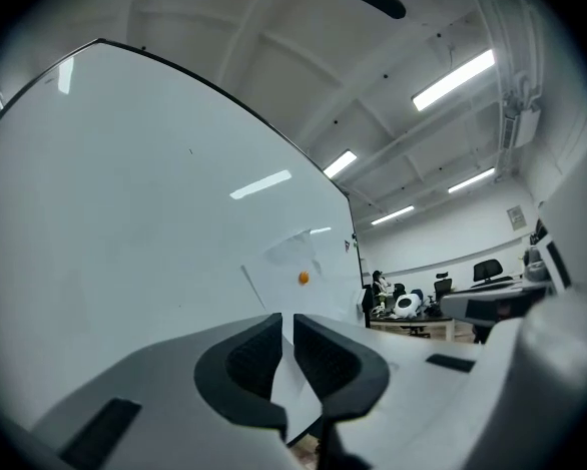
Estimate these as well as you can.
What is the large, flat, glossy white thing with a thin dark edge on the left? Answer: It looks like a whiteboard.
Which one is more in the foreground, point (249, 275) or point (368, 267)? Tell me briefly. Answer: It looks like point (249, 275) is nearer.
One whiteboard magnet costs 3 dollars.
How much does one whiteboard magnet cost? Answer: 3 dollars
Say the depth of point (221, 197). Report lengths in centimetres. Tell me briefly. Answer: Point (221, 197) sits about 25.3cm away.
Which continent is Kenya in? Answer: Africa
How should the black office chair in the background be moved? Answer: Hold its backrest and push gently.
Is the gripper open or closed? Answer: The gripper looks nearly closed, with a small gap between its fingertips.
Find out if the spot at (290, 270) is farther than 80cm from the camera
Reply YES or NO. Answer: NO.
